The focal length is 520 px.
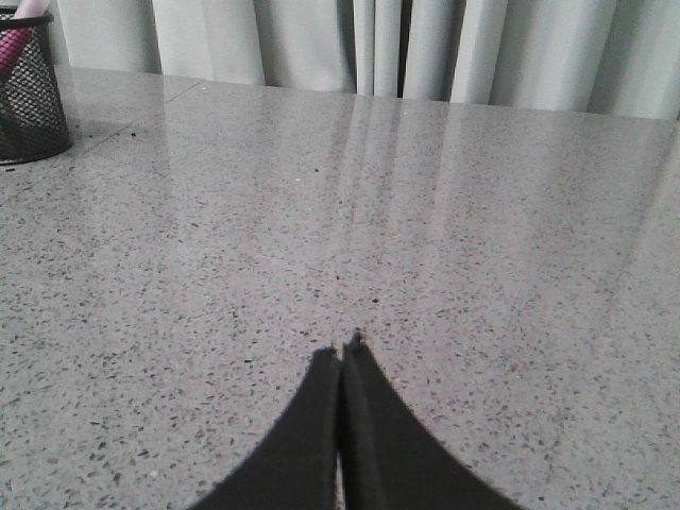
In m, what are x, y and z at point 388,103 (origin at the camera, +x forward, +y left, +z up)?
(0.605, -0.051, 0.163)

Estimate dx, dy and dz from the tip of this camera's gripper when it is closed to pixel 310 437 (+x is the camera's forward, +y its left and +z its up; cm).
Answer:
(-4.0, 0.6, 0.3)

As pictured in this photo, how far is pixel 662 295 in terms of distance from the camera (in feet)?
0.911

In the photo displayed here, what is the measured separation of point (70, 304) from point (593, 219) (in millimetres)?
322

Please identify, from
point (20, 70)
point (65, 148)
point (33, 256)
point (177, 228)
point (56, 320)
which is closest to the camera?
point (56, 320)

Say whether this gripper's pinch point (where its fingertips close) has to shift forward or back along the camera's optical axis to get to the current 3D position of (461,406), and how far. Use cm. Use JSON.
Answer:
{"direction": "forward", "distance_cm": 8.5}

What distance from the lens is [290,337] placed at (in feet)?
0.760

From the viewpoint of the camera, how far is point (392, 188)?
38.6cm

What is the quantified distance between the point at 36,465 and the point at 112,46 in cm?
60.6

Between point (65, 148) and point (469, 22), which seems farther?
point (469, 22)

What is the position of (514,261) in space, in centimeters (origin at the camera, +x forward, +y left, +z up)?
(30.1, -9.9, -1.0)

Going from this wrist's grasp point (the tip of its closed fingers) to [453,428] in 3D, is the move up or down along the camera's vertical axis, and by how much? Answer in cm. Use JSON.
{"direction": "down", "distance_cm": 3.6}

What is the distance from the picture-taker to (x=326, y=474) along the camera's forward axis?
0.223ft

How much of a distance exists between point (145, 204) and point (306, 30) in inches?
15.73

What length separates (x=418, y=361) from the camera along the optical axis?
8.76 inches

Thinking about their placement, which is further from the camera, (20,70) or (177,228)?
(20,70)

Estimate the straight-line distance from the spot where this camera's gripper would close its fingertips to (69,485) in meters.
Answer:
0.108

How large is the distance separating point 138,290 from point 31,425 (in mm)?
83

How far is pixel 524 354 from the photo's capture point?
23.0 centimetres

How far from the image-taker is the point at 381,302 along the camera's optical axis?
0.850 ft

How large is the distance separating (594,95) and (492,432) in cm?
57.7

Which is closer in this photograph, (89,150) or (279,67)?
(89,150)

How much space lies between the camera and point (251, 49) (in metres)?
0.639

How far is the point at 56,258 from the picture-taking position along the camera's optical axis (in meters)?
0.276

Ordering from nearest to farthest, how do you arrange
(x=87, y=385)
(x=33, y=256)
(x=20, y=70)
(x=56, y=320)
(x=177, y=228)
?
(x=87, y=385), (x=56, y=320), (x=33, y=256), (x=177, y=228), (x=20, y=70)

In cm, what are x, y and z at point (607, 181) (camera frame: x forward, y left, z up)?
(42.4, -21.3, 5.1)

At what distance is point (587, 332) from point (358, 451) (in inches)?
8.12
